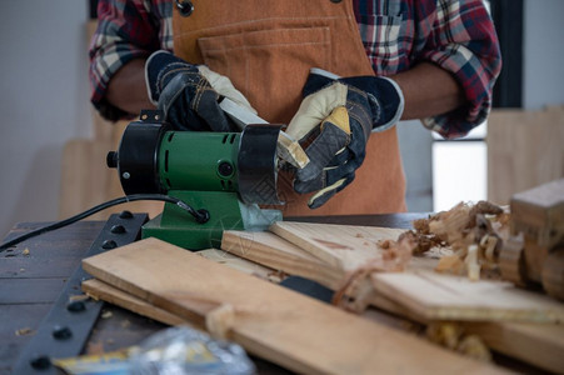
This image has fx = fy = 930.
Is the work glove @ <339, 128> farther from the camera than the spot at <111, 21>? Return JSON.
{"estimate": false}
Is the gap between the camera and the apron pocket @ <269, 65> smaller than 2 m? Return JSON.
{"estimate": true}
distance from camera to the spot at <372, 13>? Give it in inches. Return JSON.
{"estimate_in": 57.0}
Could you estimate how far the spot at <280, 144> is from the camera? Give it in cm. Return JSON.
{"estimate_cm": 116.1}
